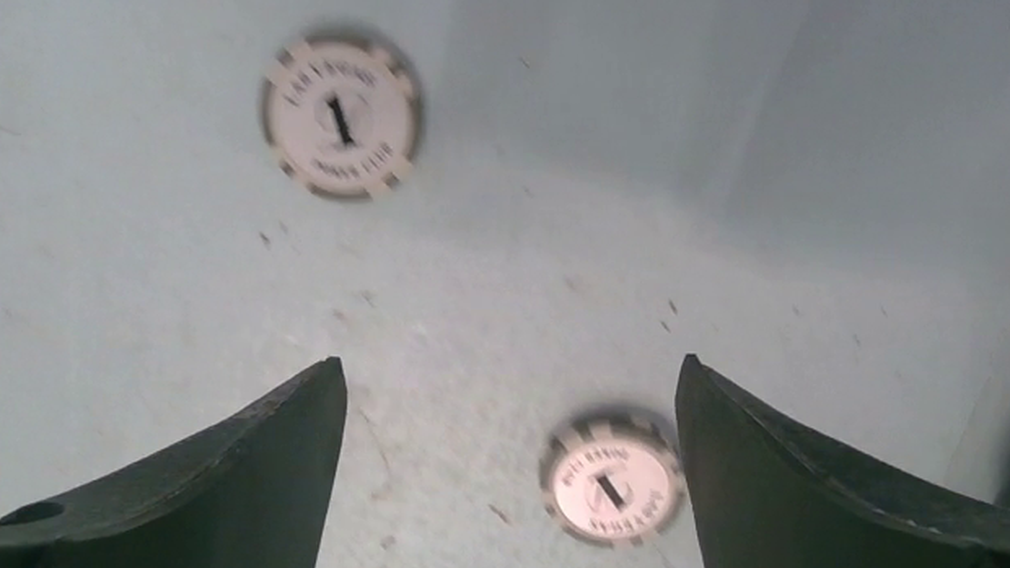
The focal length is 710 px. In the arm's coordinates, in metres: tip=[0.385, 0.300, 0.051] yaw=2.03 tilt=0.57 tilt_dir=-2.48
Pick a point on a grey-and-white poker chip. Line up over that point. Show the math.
Grey-and-white poker chip: pixel (613, 484)
Spot straight below the gripper: (526, 313)
Gap right in the image ≈ 0.026 m
Gap up in the image ≈ -0.047 m
Image right, in the arm's axes = (cos(yaw), sin(yaw)) = (cos(2.03), sin(2.03)) = (-0.443, 0.896)
Image up, in the arm's axes = (-sin(yaw), cos(yaw)) = (-0.896, -0.443)
Move = gap right × image right + gap up × image up = 0.026 × (-0.443, 0.896) + (-0.047) × (-0.896, -0.443) = (0.031, 0.044) m
New position = tip + move = (0.385, 0.300) + (0.031, 0.044) = (0.416, 0.344) m
Distance to move = √(0.031² + 0.044²) = 0.054 m
Lined up to begin with (within 0.02 m)? 0.054 ≥ 0.02, so no
